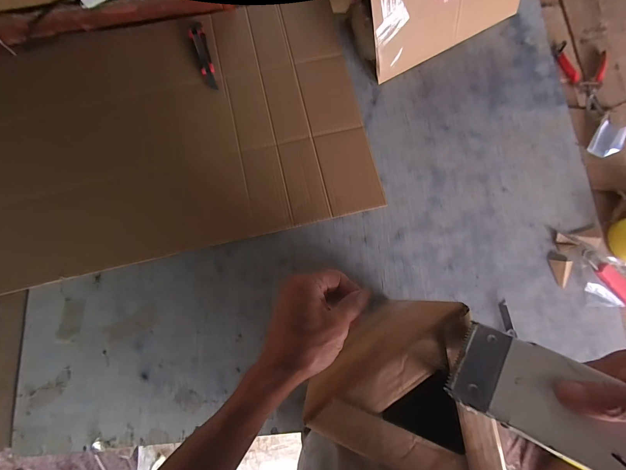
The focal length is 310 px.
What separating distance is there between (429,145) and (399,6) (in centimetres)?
28.1

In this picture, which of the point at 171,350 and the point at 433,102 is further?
the point at 433,102

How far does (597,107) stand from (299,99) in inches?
27.54

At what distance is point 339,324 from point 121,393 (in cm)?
55.3

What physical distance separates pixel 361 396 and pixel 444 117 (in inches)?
25.40

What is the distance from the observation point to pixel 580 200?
66.0 cm

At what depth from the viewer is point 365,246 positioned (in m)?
0.65

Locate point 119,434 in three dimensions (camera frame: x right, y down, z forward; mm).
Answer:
(-369, 380, 582)

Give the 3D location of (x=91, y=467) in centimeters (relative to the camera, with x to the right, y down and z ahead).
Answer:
(-88.6, 92.5, 121.7)

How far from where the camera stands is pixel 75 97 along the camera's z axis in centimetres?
87.4

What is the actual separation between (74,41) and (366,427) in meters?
1.04

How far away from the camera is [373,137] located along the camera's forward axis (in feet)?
2.27

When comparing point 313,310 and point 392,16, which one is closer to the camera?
point 313,310

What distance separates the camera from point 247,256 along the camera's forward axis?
63.8cm

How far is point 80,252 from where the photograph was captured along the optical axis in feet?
3.36

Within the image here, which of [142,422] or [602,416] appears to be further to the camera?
[142,422]

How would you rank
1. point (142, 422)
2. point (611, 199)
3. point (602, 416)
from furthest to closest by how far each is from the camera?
1. point (611, 199)
2. point (142, 422)
3. point (602, 416)

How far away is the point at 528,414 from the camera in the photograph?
0.729 ft

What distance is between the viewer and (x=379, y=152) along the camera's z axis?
683 mm

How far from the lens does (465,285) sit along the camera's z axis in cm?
63.4

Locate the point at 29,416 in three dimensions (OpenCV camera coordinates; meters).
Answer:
(-0.541, 0.347, 0.582)

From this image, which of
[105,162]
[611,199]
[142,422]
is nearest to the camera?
[142,422]

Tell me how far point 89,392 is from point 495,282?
835mm
